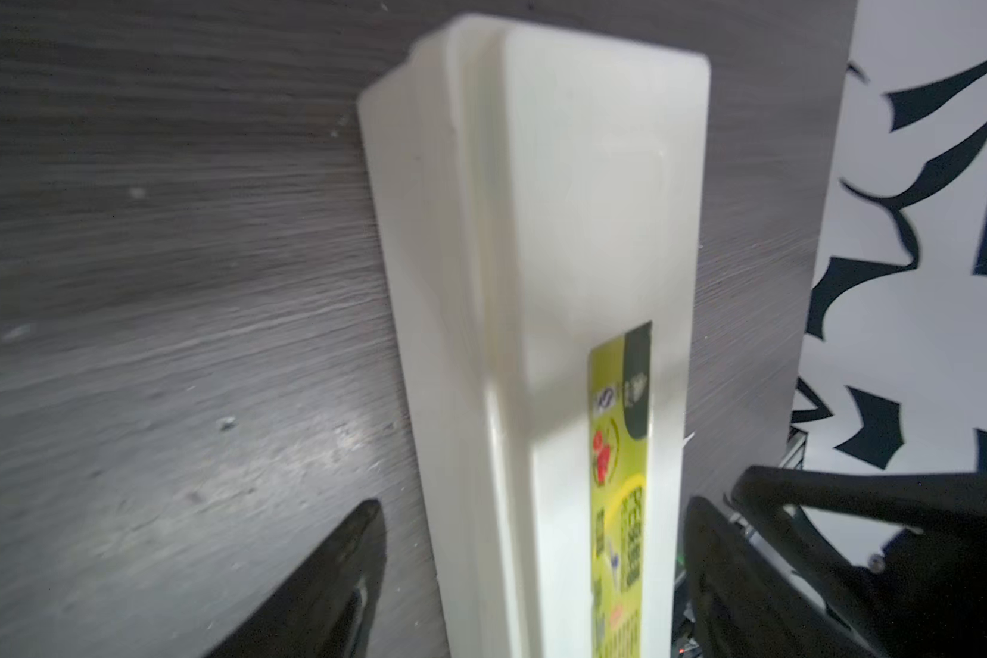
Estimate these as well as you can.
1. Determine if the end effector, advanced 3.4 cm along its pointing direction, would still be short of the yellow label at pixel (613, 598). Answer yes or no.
No
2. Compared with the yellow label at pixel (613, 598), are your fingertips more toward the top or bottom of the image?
Top
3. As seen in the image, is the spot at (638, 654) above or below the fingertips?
Below
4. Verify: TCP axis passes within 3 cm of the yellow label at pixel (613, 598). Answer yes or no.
No
